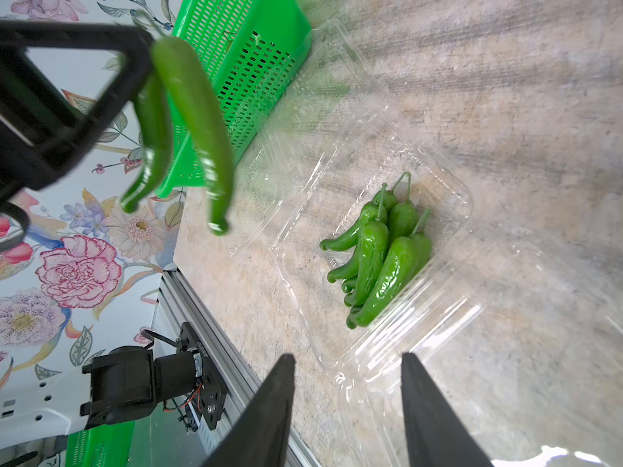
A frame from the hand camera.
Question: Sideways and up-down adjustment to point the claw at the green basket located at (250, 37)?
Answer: 10.9 centimetres left, 13.0 centimetres up

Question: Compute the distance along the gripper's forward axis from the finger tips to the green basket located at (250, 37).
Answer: 28.1 centimetres

